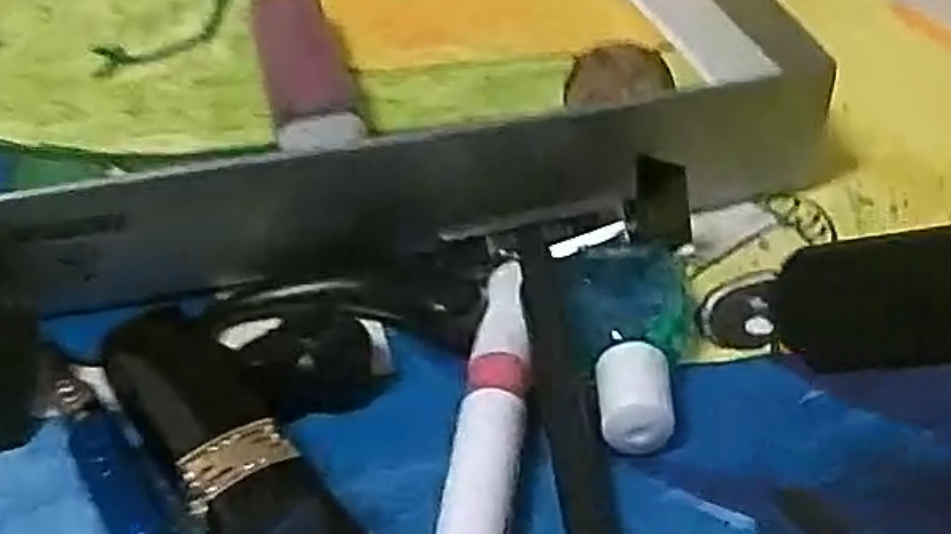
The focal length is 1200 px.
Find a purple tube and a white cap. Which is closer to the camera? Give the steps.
Purple tube: pixel (302, 66), depth: about 31.4 cm
White cap: pixel (630, 370), depth: about 22.5 cm
Comparison: 22.5 < 31.4
Answer: white cap
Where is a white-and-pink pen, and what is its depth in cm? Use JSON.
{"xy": [478, 498], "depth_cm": 20.2}
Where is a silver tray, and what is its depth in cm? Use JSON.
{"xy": [143, 242], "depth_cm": 24.4}
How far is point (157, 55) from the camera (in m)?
0.348
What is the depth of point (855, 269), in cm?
15.9
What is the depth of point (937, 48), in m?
0.374
